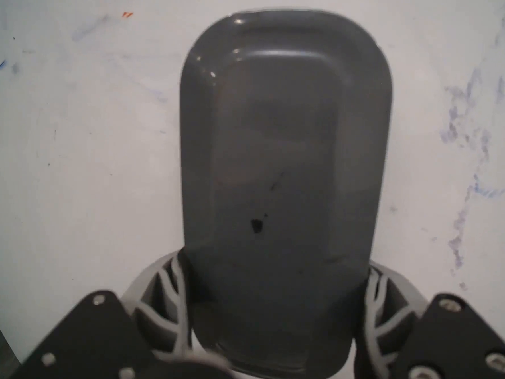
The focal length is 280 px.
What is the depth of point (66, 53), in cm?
10.7
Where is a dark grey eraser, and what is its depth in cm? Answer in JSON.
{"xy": [283, 190], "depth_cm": 7.6}
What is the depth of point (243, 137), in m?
0.07
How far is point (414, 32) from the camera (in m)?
0.08
